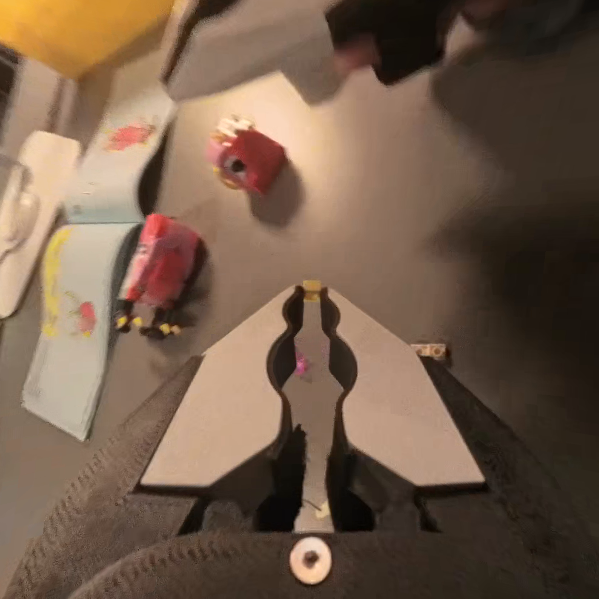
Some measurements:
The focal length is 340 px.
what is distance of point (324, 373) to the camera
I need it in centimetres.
19.7 cm.
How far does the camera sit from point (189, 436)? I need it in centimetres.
7.2 cm.
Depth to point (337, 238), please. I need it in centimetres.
21.5 cm.
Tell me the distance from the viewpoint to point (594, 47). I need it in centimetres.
16.7 cm.
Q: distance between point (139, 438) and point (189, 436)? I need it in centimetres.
1.0 cm.
